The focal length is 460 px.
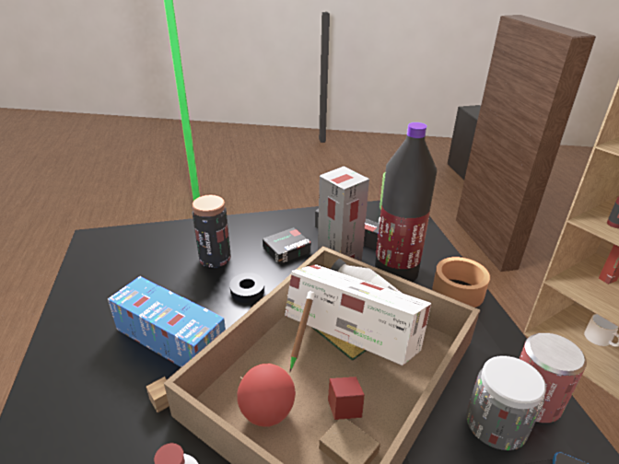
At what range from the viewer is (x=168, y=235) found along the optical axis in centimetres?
106.2

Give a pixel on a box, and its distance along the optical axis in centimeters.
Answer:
[348, 444], 61.7 centimeters

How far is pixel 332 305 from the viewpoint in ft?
2.349

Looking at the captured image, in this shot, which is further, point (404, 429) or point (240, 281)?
point (240, 281)

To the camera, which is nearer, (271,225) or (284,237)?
(284,237)

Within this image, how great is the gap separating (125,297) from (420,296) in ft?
1.657

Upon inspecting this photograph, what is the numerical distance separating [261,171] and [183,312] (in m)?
2.267

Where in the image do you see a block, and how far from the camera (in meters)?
[345,398], 0.633 meters

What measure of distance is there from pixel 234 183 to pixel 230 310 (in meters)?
2.030

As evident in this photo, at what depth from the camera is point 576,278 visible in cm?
169.2

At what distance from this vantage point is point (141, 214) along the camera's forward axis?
2511 mm

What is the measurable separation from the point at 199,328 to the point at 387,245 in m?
0.384

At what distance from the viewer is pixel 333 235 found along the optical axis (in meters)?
0.925

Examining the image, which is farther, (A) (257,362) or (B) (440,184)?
(B) (440,184)

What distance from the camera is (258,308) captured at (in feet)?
2.490

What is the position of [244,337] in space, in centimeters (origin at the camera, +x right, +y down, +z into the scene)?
(-10.7, 17.2, 75.2)

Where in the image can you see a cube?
(157, 394)

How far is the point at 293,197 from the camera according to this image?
2677 millimetres

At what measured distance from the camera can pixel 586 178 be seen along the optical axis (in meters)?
1.458

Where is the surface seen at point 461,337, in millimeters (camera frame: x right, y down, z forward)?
(226, 158, 713)
